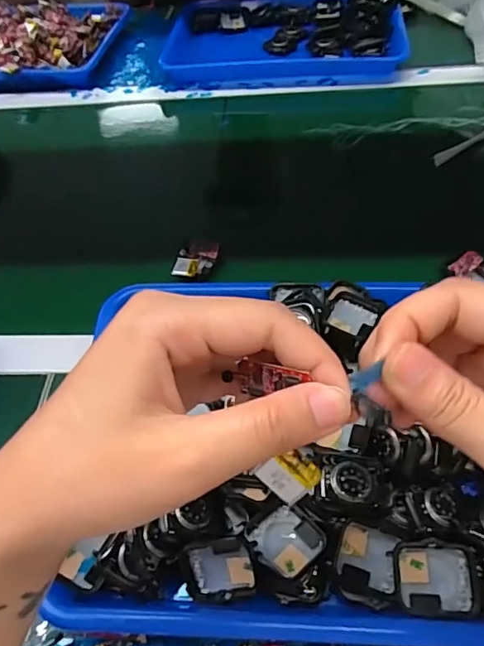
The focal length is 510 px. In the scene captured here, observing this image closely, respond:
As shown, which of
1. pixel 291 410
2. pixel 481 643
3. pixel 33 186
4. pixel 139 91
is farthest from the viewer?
pixel 33 186

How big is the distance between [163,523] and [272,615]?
79 millimetres

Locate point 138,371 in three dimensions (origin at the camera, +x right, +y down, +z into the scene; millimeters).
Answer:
(-31, 14, 152)

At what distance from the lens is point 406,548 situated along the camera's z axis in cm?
28.3

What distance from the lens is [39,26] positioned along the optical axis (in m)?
0.76

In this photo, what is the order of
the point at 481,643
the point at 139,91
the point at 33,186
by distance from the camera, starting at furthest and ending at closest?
the point at 33,186 > the point at 139,91 > the point at 481,643

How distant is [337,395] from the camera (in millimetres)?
159

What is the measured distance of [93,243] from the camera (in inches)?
78.75

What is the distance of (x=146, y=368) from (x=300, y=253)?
1.05 metres

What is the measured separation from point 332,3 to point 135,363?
82.4 centimetres

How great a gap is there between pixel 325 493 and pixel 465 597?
0.288 feet

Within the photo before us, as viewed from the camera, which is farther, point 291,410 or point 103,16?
point 103,16

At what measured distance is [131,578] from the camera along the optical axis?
0.940ft

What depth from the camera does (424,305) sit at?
17.0 cm

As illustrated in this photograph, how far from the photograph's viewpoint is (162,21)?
88.8cm

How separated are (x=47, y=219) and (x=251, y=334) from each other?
5.924ft

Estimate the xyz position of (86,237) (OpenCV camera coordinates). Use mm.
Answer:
(-591, -324, 1960)

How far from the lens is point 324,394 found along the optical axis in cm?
16.0

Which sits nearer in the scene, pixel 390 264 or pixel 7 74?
pixel 7 74

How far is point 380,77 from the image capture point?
68.0 centimetres

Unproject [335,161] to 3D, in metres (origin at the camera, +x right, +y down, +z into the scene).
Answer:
(0.199, -0.342, 1.109)

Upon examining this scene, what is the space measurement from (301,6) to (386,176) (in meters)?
0.42

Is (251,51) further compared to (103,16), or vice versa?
(103,16)
